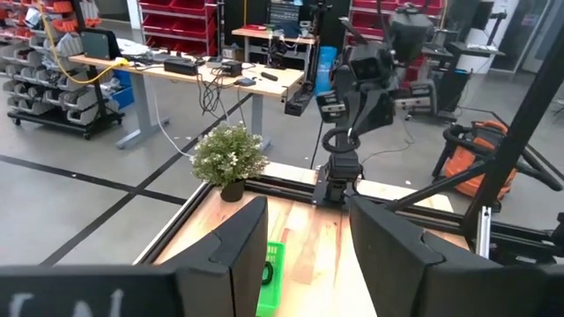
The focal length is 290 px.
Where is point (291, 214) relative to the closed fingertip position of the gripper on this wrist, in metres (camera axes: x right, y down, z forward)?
(0.009, 0.130, 0.688)

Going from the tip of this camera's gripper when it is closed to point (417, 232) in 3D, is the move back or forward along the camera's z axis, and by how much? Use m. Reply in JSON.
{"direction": "back", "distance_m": 0.035}

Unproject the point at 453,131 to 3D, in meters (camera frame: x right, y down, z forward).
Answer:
(1.513, -0.263, 2.535)

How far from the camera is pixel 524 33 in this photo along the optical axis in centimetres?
408.9

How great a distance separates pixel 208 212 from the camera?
77.6 centimetres

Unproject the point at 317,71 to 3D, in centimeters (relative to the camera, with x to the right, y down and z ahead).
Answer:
(52.8, -141.4, 451.5)

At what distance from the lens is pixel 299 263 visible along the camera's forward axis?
2.147 feet

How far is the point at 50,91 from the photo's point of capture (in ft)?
8.58

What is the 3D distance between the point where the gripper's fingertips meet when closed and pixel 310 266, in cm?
58.6

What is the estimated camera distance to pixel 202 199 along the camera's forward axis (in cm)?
81.6

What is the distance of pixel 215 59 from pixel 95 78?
3.259ft

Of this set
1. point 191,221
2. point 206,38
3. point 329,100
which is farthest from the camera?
point 206,38

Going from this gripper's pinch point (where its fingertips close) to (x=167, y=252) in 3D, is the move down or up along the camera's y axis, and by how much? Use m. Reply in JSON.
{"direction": "down", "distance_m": 0.190}

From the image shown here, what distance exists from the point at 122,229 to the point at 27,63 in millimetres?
1905

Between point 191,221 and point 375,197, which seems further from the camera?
point 375,197

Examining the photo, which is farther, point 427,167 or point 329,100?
point 427,167

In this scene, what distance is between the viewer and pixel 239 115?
347.2 cm

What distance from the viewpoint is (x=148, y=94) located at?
9.247 ft

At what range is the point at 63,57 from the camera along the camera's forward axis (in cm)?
235.9

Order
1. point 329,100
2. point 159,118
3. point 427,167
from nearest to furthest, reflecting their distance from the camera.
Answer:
point 329,100, point 427,167, point 159,118

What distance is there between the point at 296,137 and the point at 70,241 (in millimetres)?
2199

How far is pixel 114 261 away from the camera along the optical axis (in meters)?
1.60

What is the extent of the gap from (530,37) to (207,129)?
4.82m

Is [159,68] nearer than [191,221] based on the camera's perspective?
No

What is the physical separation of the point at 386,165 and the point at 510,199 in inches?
42.81

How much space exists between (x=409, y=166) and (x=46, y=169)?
3.28 m

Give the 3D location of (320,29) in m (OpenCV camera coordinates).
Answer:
(0.564, -2.065, 4.458)
